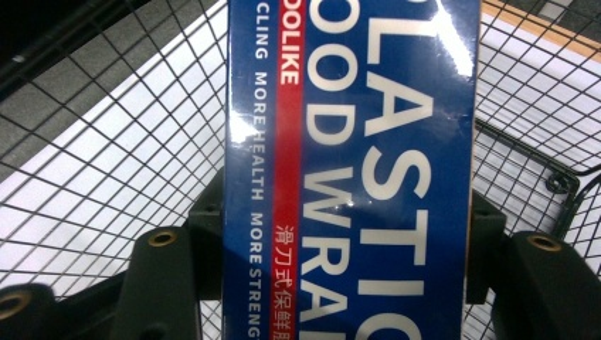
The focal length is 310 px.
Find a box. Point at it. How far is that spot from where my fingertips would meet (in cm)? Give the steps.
Where the fingertips would meet: pixel (324, 187), depth: about 11.2 cm
Box: pixel (352, 88), depth: about 5.6 cm
Ahead = object depth - fingertip depth = 5.6 - 11.2 = -5.6 cm
Right of the fingertips: about 0.1 cm
Down from the fingertips: about -2.1 cm
Distance = sqrt(ahead^2 + right^2 + down^2) = sqrt((-5.6)^2 + 0.1^2 + (-2.1)^2) = 6.0 cm
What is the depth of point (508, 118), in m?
0.242
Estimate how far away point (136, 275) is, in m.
0.055
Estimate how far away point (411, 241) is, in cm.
5.7
